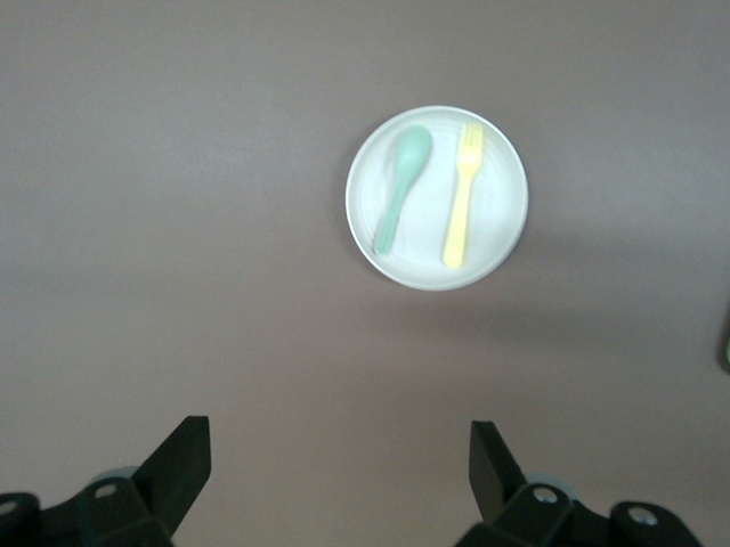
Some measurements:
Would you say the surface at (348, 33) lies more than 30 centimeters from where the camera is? Yes
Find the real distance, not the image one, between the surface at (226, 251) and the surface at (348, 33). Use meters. 0.282 meters
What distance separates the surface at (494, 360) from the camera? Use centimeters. 54.1 centimeters
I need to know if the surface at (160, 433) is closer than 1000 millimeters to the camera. Yes
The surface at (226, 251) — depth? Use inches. 20.7 inches
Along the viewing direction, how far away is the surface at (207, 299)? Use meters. 0.538 meters
